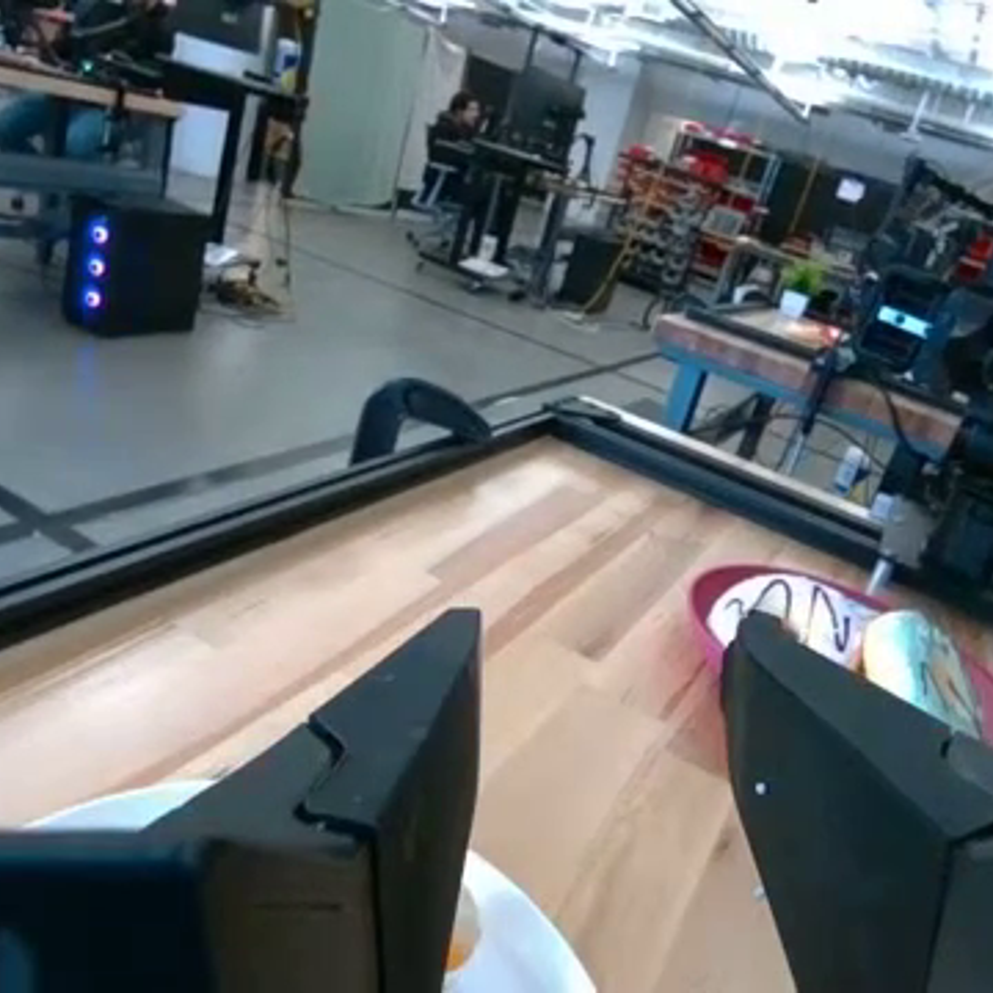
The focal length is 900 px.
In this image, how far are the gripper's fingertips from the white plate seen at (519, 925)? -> Approx. 0.21 m.
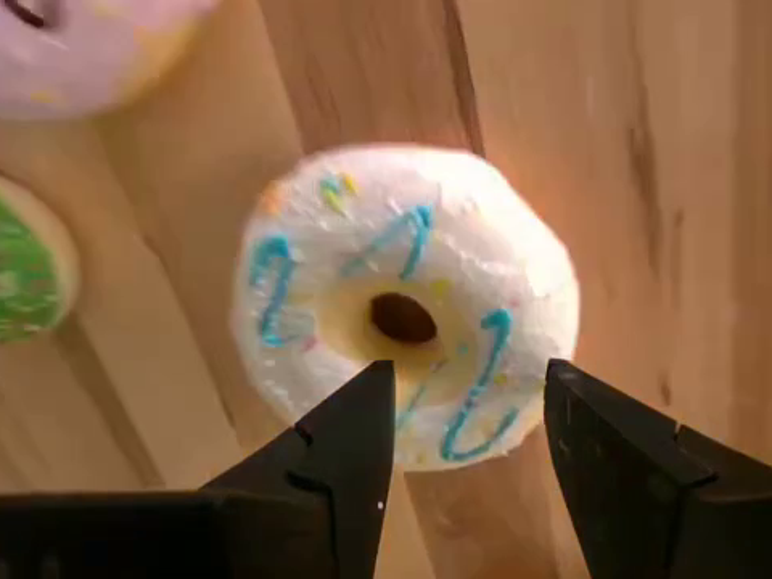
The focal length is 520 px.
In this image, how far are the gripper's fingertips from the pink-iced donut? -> Approx. 0.11 m.
